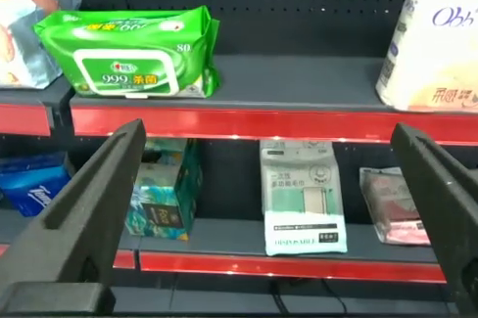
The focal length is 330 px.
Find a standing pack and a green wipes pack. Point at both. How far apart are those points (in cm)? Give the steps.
Standing pack: pixel (467, 33), depth ≈ 34.8 cm
Green wipes pack: pixel (134, 53), depth ≈ 36.4 cm
Offset in the image plane ≈ 36.3 cm
Depth offset = 36.4 − 34.8 = 1.6 cm
Distance = √(offset in the image plane² + depth offset²) = √(36.3² + 1.6²) = 36.3 cm
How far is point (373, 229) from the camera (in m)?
0.74
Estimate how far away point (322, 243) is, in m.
0.68
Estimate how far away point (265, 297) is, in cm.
95.5
